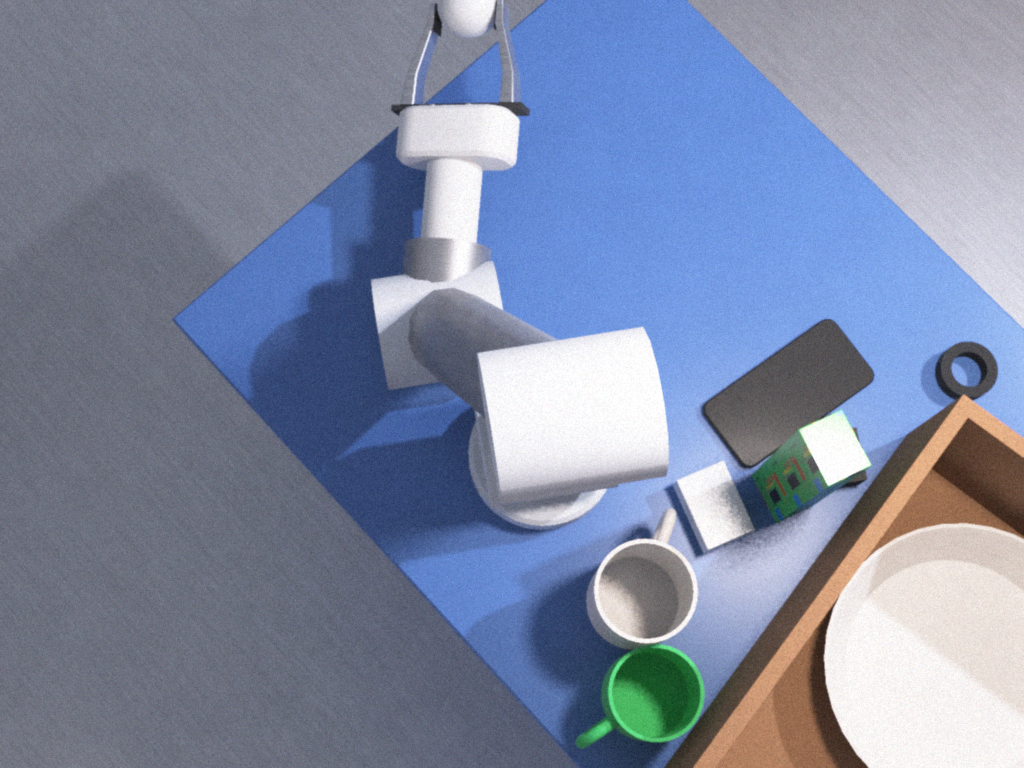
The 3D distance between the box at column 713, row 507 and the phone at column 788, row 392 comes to 0.13 meters.
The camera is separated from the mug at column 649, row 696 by 1.32 meters.
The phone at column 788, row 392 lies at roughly 1.38 meters from the camera.
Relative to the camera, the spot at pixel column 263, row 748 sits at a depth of 2.02 meters.
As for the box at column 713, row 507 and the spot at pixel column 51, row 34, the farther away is the spot at pixel column 51, row 34.
